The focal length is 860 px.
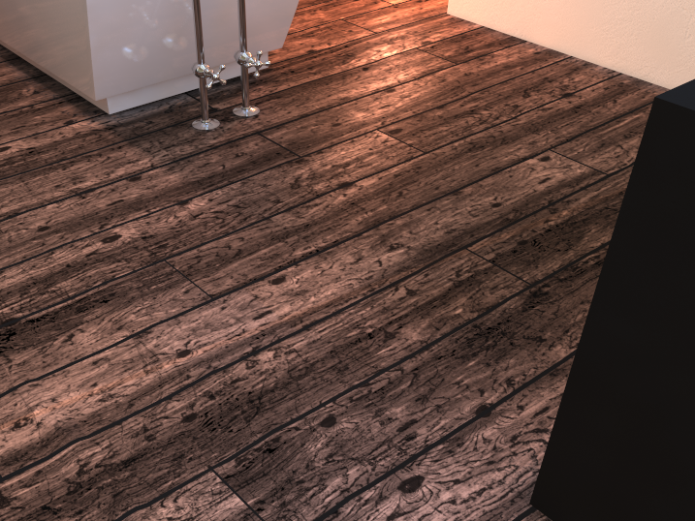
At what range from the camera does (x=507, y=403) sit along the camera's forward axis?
5.61ft

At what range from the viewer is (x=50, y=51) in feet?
8.76

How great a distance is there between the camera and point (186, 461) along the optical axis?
1555 millimetres

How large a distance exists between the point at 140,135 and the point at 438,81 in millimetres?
1062

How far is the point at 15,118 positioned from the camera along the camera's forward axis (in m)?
2.69

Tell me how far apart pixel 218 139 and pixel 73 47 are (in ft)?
1.65

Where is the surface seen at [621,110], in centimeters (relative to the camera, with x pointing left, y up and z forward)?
(-89, 49, 285)

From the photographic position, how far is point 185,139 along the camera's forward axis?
2.60 m

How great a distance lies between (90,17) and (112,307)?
35.5 inches

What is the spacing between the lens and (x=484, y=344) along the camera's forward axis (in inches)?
72.9

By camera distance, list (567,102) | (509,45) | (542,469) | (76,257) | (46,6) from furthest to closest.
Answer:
1. (509,45)
2. (567,102)
3. (46,6)
4. (76,257)
5. (542,469)

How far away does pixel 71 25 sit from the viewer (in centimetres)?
244

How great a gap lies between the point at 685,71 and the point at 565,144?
0.63m

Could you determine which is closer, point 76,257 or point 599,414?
point 599,414

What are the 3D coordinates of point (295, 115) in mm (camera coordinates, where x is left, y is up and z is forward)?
(169, 466, 2761)

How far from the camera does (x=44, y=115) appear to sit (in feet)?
8.90

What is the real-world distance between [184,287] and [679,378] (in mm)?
1170

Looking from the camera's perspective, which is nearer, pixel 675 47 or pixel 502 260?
pixel 502 260

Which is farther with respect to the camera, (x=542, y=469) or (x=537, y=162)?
(x=537, y=162)

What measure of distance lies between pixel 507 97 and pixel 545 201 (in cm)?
69

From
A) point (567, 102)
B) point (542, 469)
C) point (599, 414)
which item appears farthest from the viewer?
point (567, 102)

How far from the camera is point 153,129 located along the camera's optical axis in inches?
104

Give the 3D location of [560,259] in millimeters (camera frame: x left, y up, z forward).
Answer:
(-518, 3, 2126)
